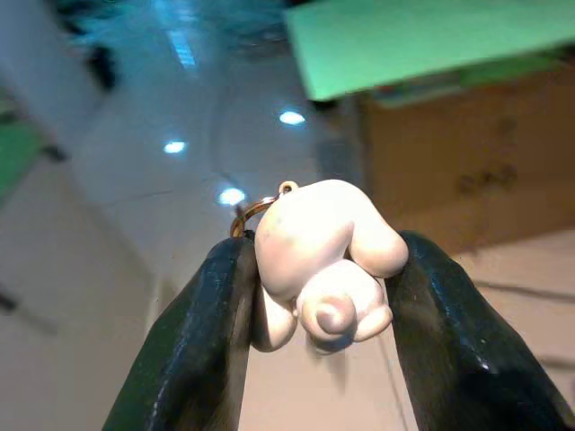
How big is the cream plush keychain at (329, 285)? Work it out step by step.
Real size ≈ 3.9 cm
Endpoints: (327, 351), (333, 179)
Apparent size = sqrt((333 - 327)^2 + (351 - 179)^2) = 172 px
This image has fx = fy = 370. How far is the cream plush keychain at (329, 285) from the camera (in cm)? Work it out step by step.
Depth = focal length * real size / apparent size = 370 * 3.9 / 172 = 8.4 cm
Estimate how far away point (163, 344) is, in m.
0.060
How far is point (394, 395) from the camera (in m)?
0.752
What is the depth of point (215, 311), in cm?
6.5
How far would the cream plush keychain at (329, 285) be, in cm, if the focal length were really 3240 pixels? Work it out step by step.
Depth = focal length * real size / apparent size = 3240 * 3.9 / 172 = 73.5 cm
